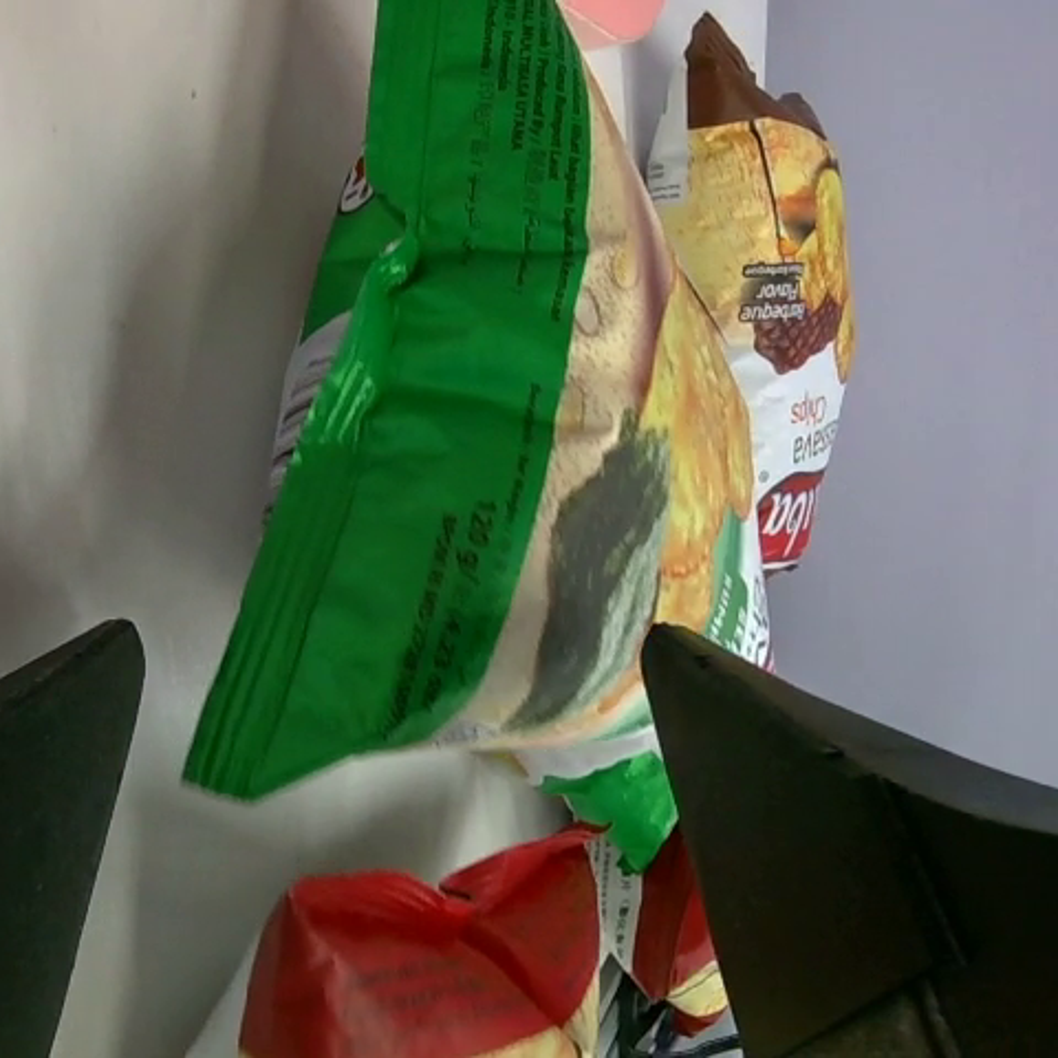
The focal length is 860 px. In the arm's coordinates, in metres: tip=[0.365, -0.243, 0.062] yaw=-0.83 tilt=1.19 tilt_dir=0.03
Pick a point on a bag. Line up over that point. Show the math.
Bag: pixel (746, 175)
Spot straight below the gripper: (397, 648)
Gap right in the image ≈ 0.269 m
Gap up in the image ≈ 0.155 m
Image right, in the arm's axes = (cos(yaw), sin(yaw)) = (cos(-0.83), sin(-0.83)) = (0.675, -0.738)
Image up, in the arm's axes = (-sin(yaw), cos(yaw)) = (0.738, 0.675)
Move = gap right × image right + gap up × image up = 0.269 × (0.675, -0.738) + 0.155 × (0.738, 0.675) = (0.296, -0.094) m
Goal = tip + move = (0.365, -0.243) + (0.296, -0.094) = (0.661, -0.337) m
Length of the move = √(0.296² + (-0.094)²) = 0.311 m
Lined up already (within 0.02 m)? 0.311 ≥ 0.02, so no
